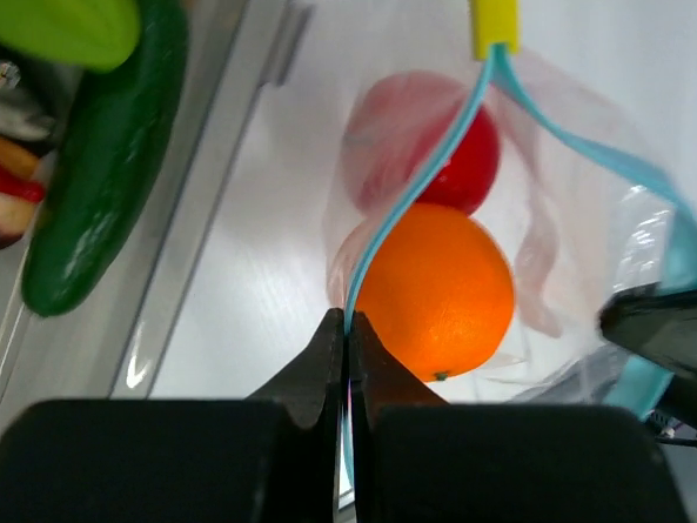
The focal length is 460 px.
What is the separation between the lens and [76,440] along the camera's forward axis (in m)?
0.032

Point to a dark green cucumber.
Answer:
(100,163)

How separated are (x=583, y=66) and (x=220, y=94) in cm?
29.6

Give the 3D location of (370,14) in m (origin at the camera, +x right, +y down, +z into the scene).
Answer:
(0.014, -0.157, 0.289)

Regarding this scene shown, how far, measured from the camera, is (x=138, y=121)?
210 mm

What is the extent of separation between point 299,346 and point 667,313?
0.246 m

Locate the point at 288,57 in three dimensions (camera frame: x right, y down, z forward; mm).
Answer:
(-36, -124, 276)

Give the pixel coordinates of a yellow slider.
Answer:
(493, 15)

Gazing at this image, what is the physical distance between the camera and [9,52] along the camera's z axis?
0.192 metres

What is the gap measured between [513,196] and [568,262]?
3.93 inches

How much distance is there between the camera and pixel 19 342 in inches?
10.14

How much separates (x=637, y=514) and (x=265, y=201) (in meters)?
0.281

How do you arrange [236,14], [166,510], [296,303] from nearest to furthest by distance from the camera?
[166,510] → [236,14] → [296,303]

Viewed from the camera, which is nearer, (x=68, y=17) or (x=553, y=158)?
(x=68, y=17)

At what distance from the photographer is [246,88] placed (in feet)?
0.890

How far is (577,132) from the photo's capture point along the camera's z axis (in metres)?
0.386

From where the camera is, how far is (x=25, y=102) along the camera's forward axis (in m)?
0.199

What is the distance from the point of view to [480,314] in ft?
0.574

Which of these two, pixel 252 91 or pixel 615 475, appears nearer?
pixel 615 475
